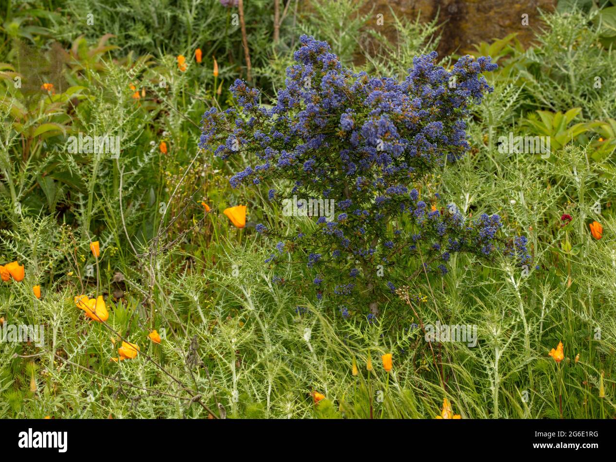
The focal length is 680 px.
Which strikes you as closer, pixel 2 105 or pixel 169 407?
pixel 169 407

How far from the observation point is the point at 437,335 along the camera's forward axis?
2.71 meters

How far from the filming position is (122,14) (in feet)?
19.1

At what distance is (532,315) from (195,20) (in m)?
4.04

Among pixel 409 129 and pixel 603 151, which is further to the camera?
pixel 603 151

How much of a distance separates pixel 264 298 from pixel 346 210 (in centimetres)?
68

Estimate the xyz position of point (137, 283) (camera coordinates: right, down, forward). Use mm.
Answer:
(-910, 281, 3645)

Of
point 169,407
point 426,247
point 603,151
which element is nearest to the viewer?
point 169,407

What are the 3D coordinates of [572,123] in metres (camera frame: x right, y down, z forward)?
(1.84, -0.75, 4.73)

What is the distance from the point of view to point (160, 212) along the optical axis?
4.04 meters

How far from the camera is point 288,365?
9.47ft

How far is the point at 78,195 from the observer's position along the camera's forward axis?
390 centimetres

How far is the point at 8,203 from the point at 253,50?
9.57ft

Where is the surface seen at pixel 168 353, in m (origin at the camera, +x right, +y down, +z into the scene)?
(-0.56, 0.49, 2.75)

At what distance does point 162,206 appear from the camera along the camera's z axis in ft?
13.0

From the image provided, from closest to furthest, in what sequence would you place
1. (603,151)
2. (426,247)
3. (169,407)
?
(169,407)
(426,247)
(603,151)

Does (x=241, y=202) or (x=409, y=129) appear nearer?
(x=409, y=129)

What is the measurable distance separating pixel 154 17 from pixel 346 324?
154 inches

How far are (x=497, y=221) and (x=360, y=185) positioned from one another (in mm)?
597

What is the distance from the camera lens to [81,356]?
3100mm

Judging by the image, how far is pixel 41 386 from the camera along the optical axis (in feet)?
9.73

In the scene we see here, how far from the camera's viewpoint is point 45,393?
2.63 m

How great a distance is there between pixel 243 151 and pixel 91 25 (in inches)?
139
